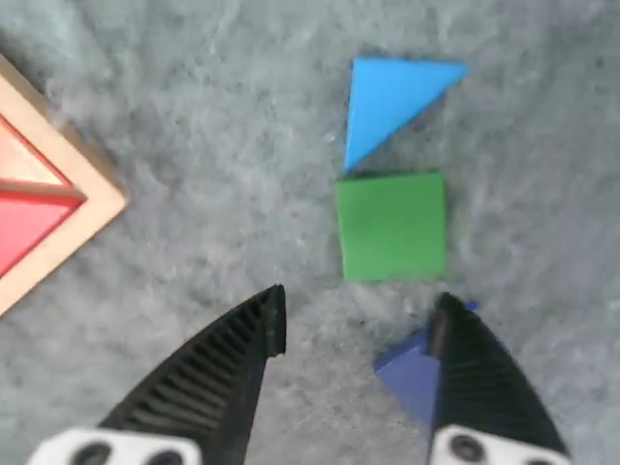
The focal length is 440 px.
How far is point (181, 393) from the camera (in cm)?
8.6
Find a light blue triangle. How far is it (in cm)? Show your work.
Location: (387, 96)
Edge pixels: (356, 58), (407, 122)
Size in the image = sqrt((407 - 356)**2 + (122 - 58)**2) = 82 px
Real size ~ 2.5 cm
Distance = focal length * real size / size in the image = 440 * 2.5 / 82 = 13.4 cm
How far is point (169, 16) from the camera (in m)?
0.133
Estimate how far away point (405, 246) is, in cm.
15.3
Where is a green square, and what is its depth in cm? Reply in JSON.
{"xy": [391, 226], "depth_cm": 15.1}
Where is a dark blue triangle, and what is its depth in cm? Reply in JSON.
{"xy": [412, 376], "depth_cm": 17.9}
